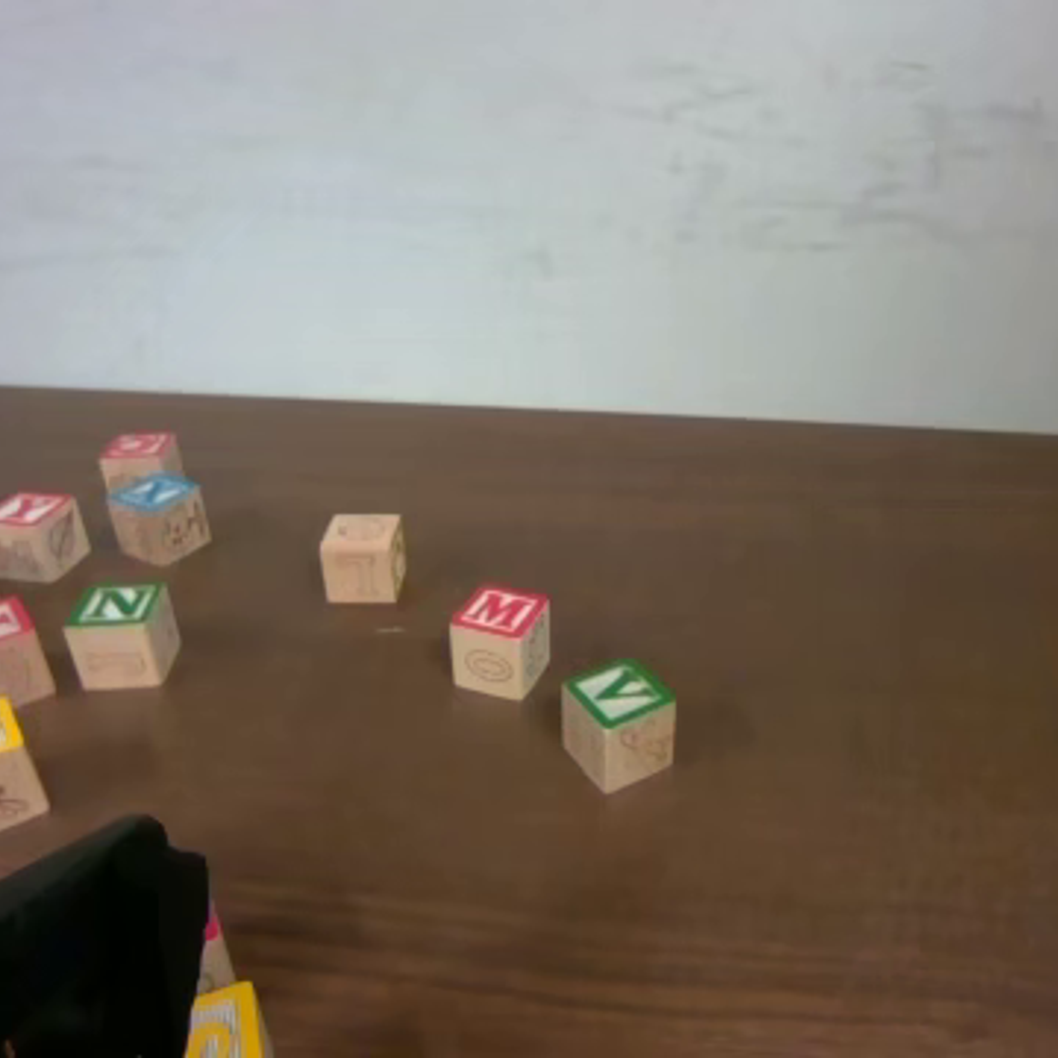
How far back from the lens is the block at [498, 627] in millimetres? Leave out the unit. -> 371
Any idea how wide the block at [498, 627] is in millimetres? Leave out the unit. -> 38
